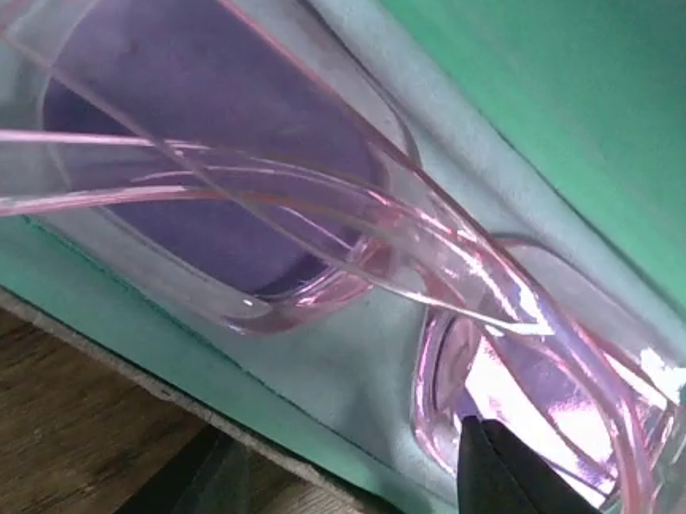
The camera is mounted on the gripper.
The spot at (362, 470) is how far from the camera?
11.0 cm
The spot at (200, 100) is how far from the camera?
9.6 cm
The spot at (397, 161) is how far from the camera?
11.1 cm
The spot at (210, 459) is how far from the camera?
8.1 cm
The spot at (161, 81) is how far from the camera?
9.3 cm
The spot at (672, 478) is how far from the camera?
14.5 cm
Please verify whether the lens is less than 6 cm from the spot at (402, 354). (Y/N)
N
